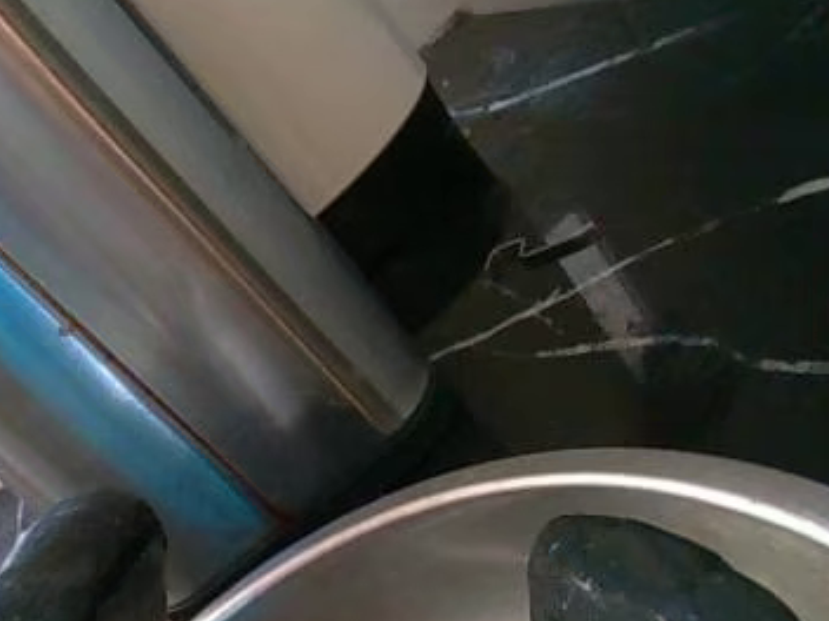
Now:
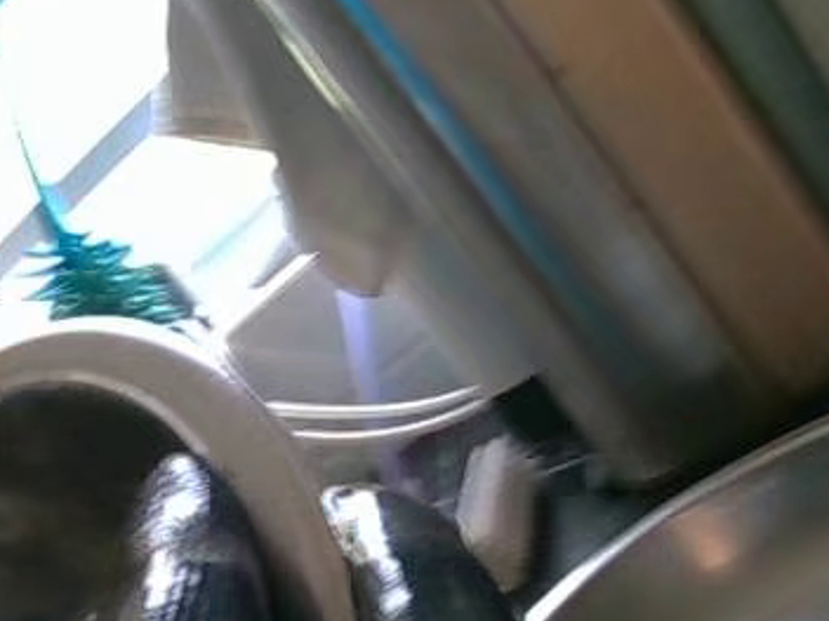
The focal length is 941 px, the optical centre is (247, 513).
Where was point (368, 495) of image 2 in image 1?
moved
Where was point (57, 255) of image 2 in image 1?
out of view
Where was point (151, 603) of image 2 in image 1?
moved
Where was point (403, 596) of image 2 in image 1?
moved
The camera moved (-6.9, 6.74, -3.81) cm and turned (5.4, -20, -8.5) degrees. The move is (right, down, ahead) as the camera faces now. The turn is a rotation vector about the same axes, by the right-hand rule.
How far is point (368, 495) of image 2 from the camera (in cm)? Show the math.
In image 1: it moved, so can't triangulate
Depth ≈ 8.8 cm
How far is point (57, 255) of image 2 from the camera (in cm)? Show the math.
In image 1: out of view, so can't triangulate
Depth ≈ 40.2 cm
